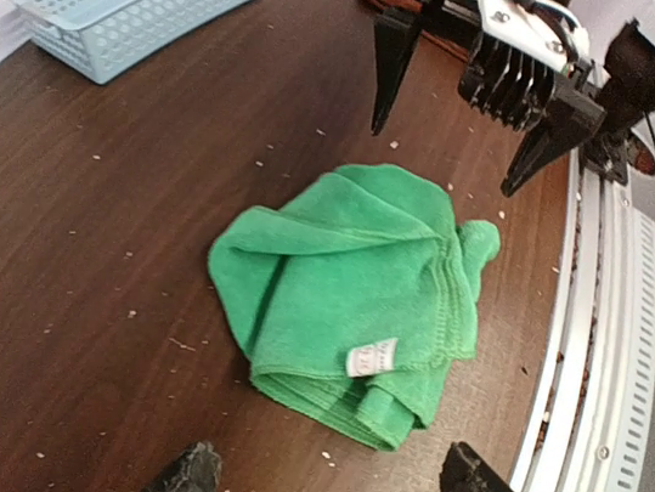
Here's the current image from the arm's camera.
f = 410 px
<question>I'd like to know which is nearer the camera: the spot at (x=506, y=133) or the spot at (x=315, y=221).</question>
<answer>spot at (x=315, y=221)</answer>
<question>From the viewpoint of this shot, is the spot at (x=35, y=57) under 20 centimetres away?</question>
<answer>nope</answer>
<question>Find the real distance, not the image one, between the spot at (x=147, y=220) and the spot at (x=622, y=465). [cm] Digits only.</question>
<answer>42.7</answer>
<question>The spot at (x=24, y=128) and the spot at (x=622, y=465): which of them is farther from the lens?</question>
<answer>spot at (x=24, y=128)</answer>
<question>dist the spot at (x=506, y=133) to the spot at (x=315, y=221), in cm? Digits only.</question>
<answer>26.3</answer>
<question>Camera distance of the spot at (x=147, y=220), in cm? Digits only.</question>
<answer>29.8</answer>
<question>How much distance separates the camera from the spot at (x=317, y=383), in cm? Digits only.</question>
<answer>24.0</answer>
